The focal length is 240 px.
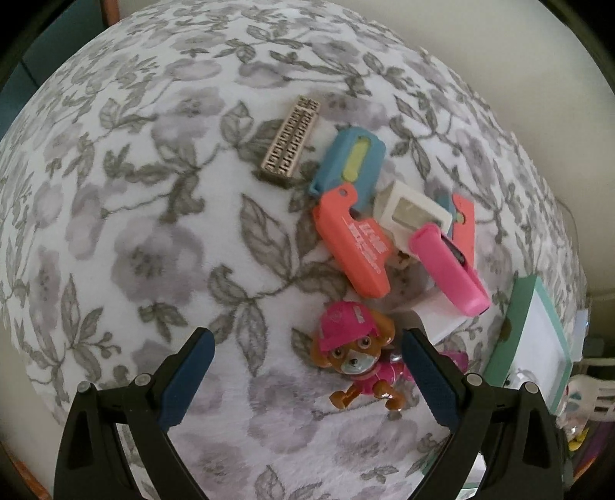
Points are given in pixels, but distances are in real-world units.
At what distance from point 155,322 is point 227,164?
0.113m

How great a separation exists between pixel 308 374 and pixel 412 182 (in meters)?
0.163

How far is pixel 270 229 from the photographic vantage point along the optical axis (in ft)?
0.474

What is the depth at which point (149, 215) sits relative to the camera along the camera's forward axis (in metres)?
0.130

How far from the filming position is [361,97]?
0.178m

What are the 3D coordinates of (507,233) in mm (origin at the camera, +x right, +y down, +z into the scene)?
(223, -34, 190)

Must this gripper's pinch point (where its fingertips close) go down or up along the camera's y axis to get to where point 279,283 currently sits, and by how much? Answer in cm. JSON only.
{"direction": "up", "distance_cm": 2.3}

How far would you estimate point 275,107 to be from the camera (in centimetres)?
15.8

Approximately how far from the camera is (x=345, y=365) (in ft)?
0.366

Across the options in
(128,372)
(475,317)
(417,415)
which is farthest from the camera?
(475,317)

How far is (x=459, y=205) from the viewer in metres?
0.156

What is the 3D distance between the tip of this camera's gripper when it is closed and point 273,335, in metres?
0.021

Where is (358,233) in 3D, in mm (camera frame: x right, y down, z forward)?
(29, -17, 132)

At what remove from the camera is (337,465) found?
0.419 feet

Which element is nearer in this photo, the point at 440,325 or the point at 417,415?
the point at 440,325

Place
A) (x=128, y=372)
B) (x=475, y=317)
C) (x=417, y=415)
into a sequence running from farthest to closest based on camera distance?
(x=475, y=317) > (x=417, y=415) > (x=128, y=372)

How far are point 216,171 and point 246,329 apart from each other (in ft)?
0.343

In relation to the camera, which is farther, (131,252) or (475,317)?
(475,317)

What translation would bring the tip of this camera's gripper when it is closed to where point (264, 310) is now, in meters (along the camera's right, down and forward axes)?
(-0.024, -0.007, 0.006)

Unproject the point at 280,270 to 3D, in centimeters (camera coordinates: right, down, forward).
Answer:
(-1.6, 0.3, 14.2)

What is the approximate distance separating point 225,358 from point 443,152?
0.255 metres

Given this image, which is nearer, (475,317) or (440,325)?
(440,325)

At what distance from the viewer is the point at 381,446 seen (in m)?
0.136

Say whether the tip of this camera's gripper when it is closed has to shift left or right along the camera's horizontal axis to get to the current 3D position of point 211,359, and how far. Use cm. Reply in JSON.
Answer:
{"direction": "left", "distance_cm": 4.7}

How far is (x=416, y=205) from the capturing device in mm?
136

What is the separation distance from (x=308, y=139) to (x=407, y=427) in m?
0.235

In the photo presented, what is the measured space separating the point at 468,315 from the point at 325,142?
0.502 ft
